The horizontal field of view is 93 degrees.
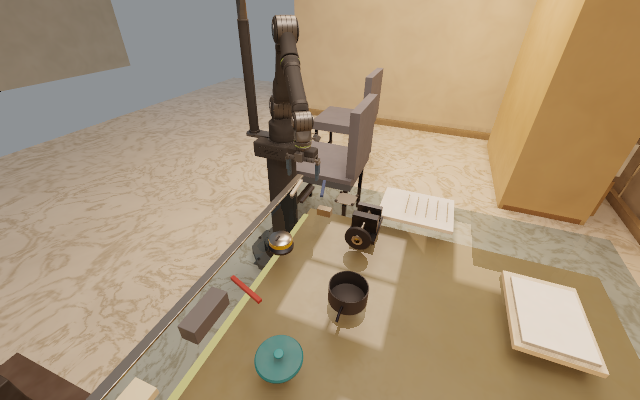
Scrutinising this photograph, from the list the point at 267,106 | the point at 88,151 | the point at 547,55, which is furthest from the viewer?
the point at 267,106

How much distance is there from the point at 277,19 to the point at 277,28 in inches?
1.27

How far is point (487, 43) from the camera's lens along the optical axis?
11.267 ft

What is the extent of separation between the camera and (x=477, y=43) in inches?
136.52

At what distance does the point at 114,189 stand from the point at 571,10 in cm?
377.8

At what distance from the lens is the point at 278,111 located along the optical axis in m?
1.519

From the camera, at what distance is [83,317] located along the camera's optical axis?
167.8 centimetres

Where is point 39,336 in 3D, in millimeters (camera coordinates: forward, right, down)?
(1581, -1462, 711)

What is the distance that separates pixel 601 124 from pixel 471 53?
6.229 ft

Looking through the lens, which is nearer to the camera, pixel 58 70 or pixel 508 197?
pixel 508 197

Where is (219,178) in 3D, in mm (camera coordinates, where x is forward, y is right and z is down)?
(2973, -985, -211)

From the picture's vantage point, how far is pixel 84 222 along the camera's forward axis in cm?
236.9

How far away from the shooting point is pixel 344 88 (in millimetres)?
4285

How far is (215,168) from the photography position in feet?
10.310

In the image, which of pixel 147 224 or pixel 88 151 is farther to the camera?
pixel 88 151

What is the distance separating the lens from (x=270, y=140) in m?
1.627

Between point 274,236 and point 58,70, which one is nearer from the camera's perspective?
point 274,236

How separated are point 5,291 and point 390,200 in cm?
230.8

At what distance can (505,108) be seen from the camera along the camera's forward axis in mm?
3203

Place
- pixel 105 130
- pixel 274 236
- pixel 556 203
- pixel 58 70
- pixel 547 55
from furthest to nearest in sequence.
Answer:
pixel 58 70 > pixel 105 130 > pixel 556 203 > pixel 547 55 > pixel 274 236

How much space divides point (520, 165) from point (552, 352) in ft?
6.777

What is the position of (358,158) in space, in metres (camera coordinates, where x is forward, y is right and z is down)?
(1.932, 0.245, -0.264)

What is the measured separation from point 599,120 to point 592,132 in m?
0.086
